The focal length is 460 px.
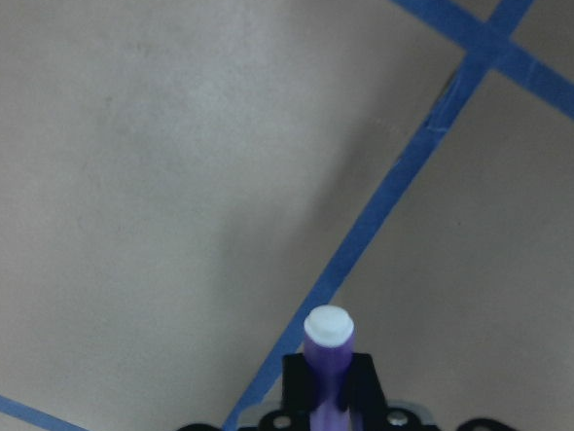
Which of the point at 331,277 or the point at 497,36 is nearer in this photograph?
the point at 497,36

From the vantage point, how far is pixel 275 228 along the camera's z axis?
0.592ft

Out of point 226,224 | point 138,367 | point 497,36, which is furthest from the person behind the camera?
point 138,367

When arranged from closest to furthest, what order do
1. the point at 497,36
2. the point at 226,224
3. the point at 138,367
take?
the point at 497,36 < the point at 226,224 < the point at 138,367

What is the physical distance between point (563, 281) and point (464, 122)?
0.08m

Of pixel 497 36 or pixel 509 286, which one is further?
pixel 509 286

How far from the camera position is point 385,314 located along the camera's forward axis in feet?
0.64

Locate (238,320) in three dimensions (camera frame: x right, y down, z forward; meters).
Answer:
(-0.021, 0.046, 0.199)

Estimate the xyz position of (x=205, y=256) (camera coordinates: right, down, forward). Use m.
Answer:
(-0.033, 0.017, 0.187)

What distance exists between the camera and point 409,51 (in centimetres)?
15.3

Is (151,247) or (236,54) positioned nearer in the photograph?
(236,54)

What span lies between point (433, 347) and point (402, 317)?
0.075 feet

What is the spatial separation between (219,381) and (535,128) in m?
0.17

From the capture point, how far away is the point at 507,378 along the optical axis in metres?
0.21

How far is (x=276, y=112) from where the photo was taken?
16.4 centimetres

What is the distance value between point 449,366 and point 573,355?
56 mm

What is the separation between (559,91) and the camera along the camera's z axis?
15.8 cm

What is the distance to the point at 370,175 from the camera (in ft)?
0.56

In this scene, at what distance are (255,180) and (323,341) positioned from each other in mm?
66

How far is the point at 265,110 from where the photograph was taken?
16.4 cm

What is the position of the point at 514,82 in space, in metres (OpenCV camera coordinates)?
(0.080, -0.047, 0.158)

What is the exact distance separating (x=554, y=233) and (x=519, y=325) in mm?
46

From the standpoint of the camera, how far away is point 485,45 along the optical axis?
0.503ft
